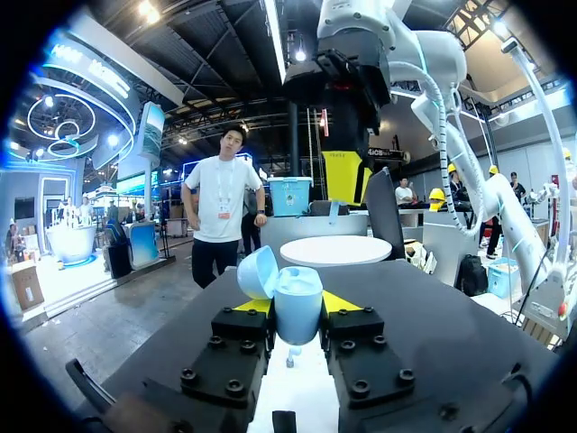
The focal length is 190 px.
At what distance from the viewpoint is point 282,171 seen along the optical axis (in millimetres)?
6140

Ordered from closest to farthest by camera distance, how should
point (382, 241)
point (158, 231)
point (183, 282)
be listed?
1. point (382, 241)
2. point (183, 282)
3. point (158, 231)

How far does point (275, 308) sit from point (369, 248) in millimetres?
964

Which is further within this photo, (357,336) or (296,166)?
(296,166)

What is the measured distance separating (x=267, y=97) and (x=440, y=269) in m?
6.126

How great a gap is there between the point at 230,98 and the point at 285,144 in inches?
101.67

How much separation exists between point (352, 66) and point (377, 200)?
1211 mm

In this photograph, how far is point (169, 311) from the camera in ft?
4.420

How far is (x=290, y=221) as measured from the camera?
1409mm

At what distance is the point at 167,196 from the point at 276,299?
6.867 m

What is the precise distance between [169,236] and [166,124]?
13.355 feet

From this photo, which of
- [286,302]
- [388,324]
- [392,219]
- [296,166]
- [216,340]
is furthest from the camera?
[296,166]

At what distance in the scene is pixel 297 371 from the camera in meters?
0.190

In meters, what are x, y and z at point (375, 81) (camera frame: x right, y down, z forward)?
(0.072, -0.128, 0.129)

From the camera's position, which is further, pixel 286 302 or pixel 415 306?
pixel 415 306

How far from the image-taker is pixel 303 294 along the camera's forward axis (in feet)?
0.297

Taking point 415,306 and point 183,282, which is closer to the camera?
point 415,306

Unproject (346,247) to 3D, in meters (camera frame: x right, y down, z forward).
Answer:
(0.273, 0.148, 1.019)

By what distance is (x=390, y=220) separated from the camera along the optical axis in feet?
3.362

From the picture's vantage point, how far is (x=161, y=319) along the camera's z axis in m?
1.194

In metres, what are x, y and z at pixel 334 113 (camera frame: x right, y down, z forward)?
(0.031, -0.087, 0.134)

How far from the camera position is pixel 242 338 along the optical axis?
0.227 feet

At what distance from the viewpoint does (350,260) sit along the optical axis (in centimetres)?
79.3
